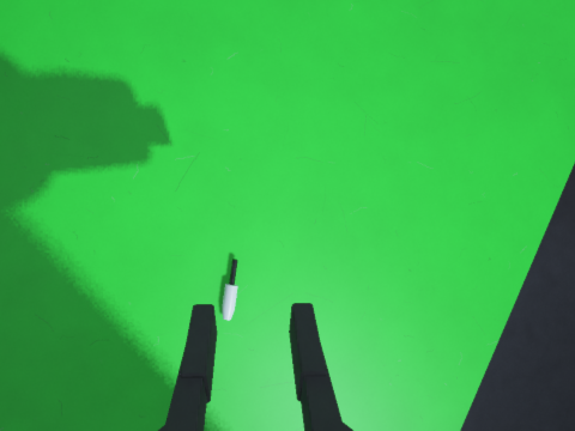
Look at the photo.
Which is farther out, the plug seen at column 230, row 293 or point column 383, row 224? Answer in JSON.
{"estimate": "point column 383, row 224"}

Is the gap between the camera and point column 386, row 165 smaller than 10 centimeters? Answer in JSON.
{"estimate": false}

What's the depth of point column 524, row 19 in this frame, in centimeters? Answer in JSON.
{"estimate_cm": 30.2}

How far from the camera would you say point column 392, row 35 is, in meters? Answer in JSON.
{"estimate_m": 0.262}

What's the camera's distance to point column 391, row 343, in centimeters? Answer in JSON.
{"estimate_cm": 25.0}

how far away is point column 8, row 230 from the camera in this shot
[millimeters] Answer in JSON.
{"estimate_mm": 177}

